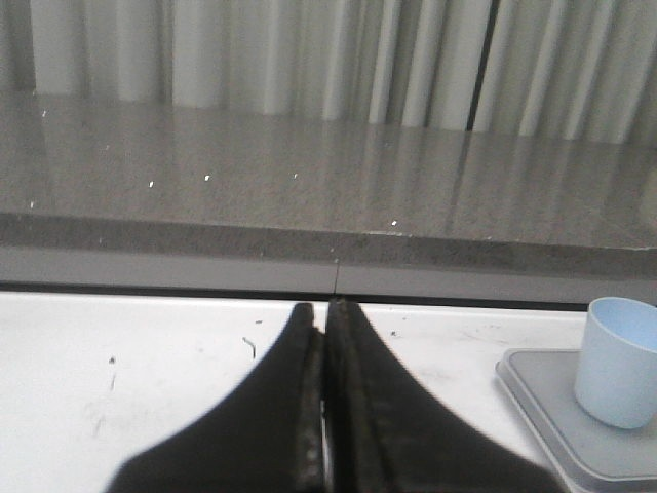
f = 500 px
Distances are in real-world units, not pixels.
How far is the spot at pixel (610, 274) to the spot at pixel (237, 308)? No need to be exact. approximately 18 inches
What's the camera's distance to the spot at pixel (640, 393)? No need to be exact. approximately 15 inches
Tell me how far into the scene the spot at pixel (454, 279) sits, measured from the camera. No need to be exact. approximately 24 inches
